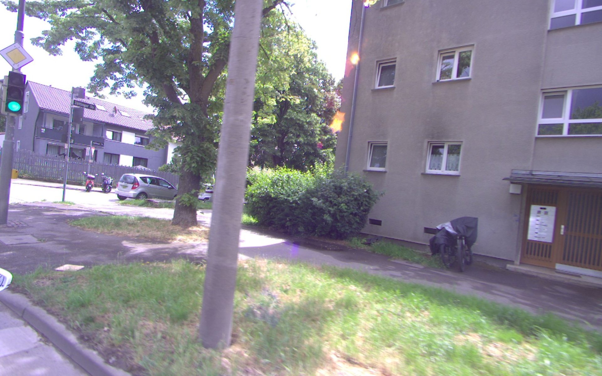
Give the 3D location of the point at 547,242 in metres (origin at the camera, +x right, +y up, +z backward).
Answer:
(6.71, -1.20, -8.48)

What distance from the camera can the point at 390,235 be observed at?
405 inches

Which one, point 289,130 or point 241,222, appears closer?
point 241,222

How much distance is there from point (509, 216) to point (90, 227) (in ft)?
34.0

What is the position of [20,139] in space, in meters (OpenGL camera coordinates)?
(-30.61, 5.94, -33.55)

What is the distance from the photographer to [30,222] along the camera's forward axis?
7011 mm

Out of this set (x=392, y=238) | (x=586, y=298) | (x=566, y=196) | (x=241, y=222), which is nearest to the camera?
(x=241, y=222)

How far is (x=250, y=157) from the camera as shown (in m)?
2.54

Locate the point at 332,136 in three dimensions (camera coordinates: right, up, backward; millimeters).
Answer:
(2739, 5208, -27943)

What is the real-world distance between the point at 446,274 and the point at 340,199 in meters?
3.30

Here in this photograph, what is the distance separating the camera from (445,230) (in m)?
7.60

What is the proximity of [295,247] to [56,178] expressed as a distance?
78.8ft

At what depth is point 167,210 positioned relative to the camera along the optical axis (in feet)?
45.6

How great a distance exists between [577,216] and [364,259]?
569 centimetres

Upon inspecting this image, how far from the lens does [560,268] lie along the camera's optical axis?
813 cm

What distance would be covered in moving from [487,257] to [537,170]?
256 cm

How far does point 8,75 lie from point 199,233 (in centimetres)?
481

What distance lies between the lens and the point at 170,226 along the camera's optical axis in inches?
305

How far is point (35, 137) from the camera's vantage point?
3001 cm

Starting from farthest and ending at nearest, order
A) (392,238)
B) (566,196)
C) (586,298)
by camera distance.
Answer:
1. (392,238)
2. (566,196)
3. (586,298)

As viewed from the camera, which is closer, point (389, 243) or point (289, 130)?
point (389, 243)

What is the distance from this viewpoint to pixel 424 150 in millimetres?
9750

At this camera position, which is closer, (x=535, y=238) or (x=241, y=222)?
(x=241, y=222)
